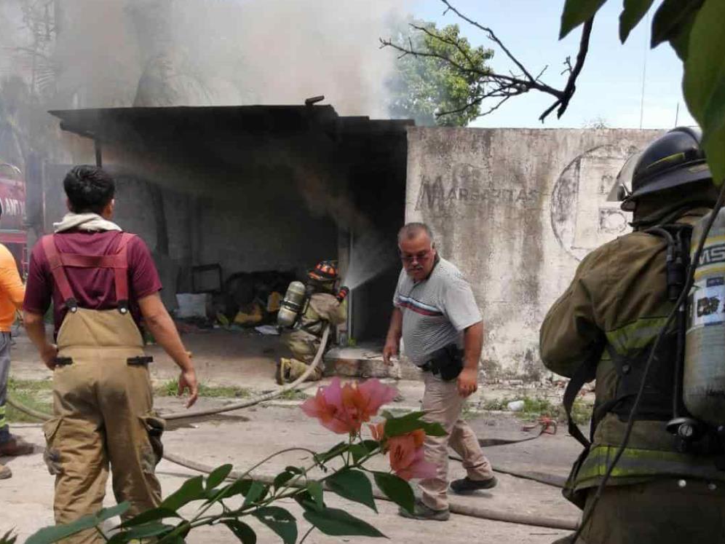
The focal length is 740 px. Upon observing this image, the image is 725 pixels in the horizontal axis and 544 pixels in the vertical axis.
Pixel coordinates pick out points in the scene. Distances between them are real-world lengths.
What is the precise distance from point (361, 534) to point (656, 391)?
3.41ft

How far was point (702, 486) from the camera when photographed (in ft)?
5.68

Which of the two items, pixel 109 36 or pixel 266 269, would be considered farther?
pixel 109 36

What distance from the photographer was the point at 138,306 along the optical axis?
311 centimetres

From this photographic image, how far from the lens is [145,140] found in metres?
10.3

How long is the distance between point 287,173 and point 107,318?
29.8 ft

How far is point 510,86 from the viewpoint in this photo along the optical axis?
50.1 inches

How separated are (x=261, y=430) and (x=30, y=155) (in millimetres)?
9186

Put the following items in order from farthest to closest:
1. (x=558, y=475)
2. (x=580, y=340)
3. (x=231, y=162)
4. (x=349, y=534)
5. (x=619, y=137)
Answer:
(x=231, y=162) > (x=619, y=137) > (x=558, y=475) > (x=580, y=340) > (x=349, y=534)

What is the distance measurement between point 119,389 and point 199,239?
400 inches

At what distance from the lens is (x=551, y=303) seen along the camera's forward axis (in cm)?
764

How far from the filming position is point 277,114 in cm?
844

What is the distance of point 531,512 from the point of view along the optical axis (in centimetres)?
426

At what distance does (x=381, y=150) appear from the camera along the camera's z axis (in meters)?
9.78

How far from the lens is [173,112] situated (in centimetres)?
861

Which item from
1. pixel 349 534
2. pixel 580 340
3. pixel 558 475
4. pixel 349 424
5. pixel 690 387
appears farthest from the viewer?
pixel 558 475

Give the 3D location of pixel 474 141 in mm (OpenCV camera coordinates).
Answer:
(1187, -1376, 7798)

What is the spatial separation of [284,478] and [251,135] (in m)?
8.78

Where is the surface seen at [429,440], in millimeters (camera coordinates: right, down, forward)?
(355, 890, 3890)

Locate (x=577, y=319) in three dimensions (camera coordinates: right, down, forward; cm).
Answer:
(57, 13, 197)

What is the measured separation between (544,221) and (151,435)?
5545mm

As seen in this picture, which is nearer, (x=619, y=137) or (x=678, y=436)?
(x=678, y=436)

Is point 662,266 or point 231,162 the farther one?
point 231,162
